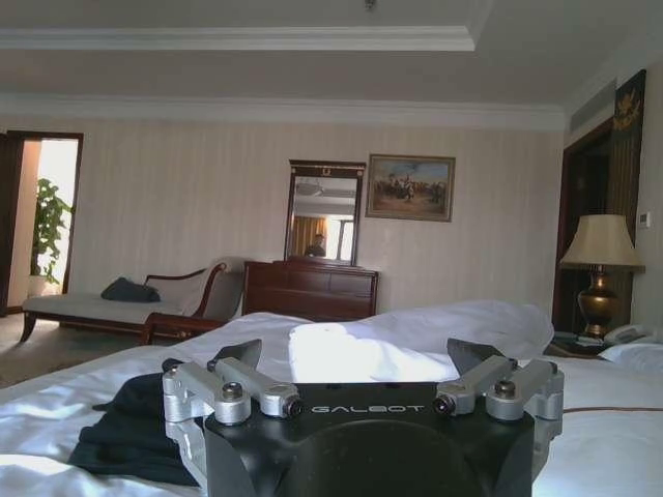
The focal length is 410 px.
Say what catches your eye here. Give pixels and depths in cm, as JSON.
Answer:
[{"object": "shirt", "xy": [130, 429], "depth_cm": 54.1}]

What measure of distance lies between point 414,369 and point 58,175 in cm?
511.3

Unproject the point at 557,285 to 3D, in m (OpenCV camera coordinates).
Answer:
(1.877, 0.274, 3.350)

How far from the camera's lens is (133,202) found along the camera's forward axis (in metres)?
4.04

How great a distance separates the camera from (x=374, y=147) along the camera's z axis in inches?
147.09

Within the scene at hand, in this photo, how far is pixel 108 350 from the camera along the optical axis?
3328mm

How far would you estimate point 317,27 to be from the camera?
9.302ft

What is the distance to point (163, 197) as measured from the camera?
400.7 cm

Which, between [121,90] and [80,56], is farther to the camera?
[121,90]

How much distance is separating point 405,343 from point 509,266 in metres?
3.23

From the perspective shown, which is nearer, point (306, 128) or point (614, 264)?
point (614, 264)

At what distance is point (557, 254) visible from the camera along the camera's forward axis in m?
3.40

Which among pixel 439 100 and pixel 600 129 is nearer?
pixel 600 129

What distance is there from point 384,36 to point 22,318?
14.458ft

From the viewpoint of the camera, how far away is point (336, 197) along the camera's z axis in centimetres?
374.2

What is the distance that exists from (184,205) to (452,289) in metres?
2.63

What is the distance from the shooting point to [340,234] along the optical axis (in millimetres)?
3730

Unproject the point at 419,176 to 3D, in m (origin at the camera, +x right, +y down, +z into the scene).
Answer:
(0.792, -0.677, 3.659)
